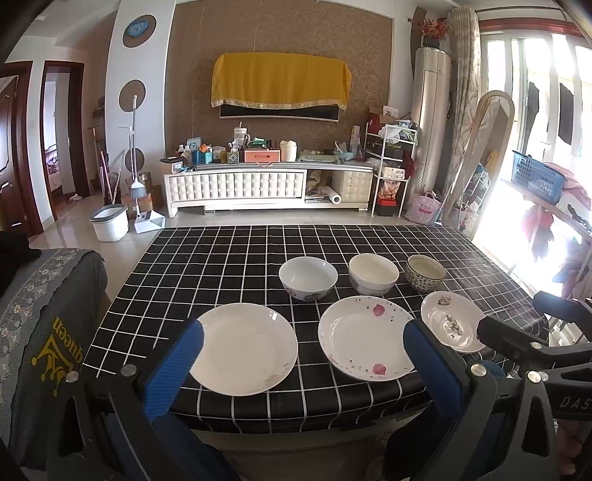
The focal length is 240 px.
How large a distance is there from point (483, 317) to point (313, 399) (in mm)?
380

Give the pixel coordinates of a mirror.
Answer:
(480, 161)

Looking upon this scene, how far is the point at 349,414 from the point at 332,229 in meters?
0.552

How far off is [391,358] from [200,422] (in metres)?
0.305

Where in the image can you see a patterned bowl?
(426, 273)

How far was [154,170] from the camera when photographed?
1.803 metres

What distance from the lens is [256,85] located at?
5.129 ft

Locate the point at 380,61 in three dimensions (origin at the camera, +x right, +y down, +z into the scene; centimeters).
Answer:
(75.3, -165.7, 160.3)

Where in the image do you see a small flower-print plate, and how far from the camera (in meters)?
[453,325], 0.374 meters

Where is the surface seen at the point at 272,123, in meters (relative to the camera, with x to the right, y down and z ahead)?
(-0.199, -0.972, 1.794)

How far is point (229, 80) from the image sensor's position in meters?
1.504

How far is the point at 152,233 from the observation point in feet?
4.864

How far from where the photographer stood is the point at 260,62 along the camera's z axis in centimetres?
147.0

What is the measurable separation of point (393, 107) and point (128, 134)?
2444 mm

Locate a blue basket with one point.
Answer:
[537, 176]

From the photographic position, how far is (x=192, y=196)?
1.676m

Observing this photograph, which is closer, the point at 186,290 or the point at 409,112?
the point at 186,290

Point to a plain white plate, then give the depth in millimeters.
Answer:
(243,348), 334 millimeters

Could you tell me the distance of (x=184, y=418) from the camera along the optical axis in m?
0.228

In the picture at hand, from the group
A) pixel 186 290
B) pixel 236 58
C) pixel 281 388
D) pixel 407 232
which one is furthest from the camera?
pixel 236 58

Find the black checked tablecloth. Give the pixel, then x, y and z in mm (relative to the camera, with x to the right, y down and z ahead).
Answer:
(222, 261), at (-178, 50, 549)

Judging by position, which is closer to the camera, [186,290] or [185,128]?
[186,290]

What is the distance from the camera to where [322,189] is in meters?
2.001
